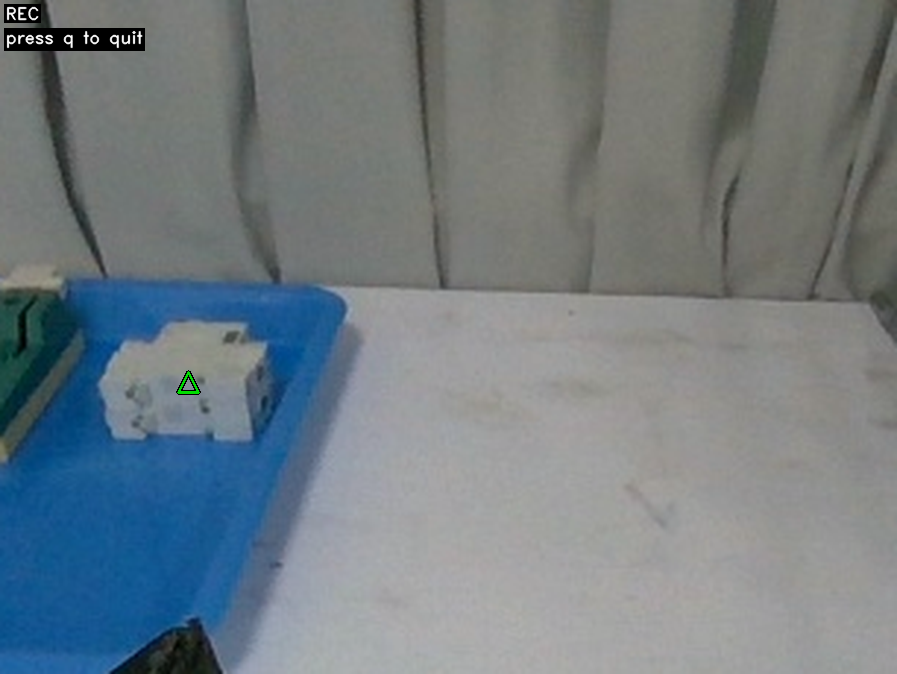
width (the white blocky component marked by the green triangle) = 3 inches
